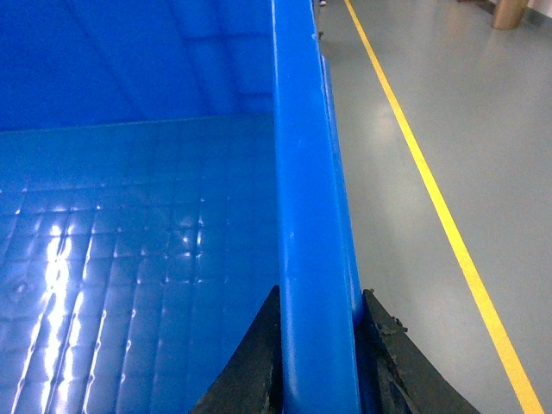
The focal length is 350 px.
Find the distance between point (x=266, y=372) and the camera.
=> 6.7 cm.
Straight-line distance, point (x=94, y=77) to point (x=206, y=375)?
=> 22.9 cm.
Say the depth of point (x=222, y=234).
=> 25.6 cm.
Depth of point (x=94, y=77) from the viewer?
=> 26.0 cm.
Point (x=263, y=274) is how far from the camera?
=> 23.9 cm.
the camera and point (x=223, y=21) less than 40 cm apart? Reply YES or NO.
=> YES.
